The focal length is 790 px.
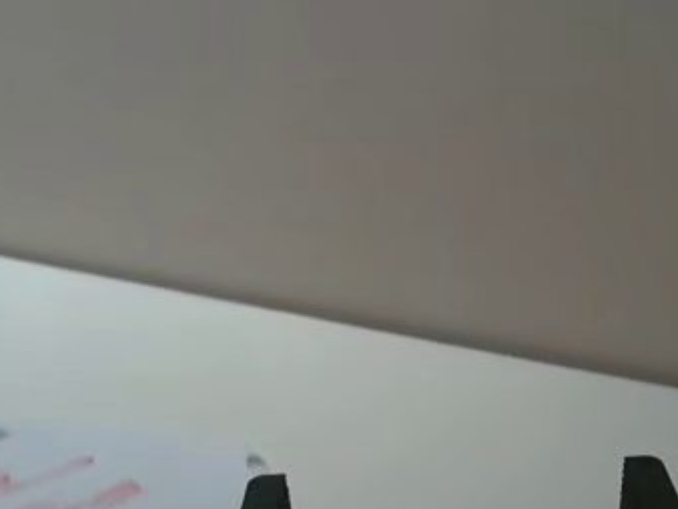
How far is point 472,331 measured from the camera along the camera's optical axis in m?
0.49

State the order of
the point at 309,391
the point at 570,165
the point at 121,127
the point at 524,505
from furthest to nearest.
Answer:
the point at 121,127
the point at 309,391
the point at 570,165
the point at 524,505

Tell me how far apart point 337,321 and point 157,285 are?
0.13 m

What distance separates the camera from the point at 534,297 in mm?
462

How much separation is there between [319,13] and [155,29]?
107 mm

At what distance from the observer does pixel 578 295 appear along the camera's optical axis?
44.9 cm

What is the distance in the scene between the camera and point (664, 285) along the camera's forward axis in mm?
422

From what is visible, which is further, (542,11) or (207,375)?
(207,375)

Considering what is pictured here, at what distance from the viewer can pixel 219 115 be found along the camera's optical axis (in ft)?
1.60

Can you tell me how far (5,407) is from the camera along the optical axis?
1.499 feet

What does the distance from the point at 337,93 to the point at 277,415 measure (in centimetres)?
18.3

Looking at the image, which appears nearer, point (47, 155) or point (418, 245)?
point (418, 245)

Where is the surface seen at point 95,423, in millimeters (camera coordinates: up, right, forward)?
(-92, -131, 442)

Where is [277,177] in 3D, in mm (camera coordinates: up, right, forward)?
(47, -36, 493)

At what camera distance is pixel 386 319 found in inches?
20.11

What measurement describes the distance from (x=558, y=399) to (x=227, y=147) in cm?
24.9

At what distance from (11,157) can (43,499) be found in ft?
0.86

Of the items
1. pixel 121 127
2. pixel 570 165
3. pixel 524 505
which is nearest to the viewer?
pixel 524 505

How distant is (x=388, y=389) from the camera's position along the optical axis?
17.93 inches

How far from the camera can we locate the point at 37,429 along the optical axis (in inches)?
17.36

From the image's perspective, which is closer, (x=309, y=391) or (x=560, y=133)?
(x=560, y=133)

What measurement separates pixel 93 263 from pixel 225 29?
210mm

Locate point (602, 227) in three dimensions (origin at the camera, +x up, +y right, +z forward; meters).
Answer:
(0.015, 0.145, 0.421)
